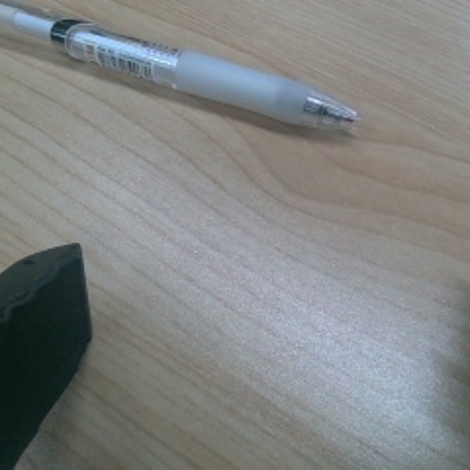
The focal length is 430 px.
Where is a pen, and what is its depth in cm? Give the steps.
Position in the image: (196, 73)
Edge pixels: (142, 79), (153, 44)
Apparent span = √((153 − 142)² + (79 − 44)²) = 37 px
Real span ≈ 1.1 cm
Distance from the camera = focal length × real span ÷ apparent span = 430 × 1.1 ÷ 37 = 12.8 cm
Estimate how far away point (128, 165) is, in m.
0.119
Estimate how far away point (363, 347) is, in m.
0.096
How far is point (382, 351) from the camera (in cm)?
9.6
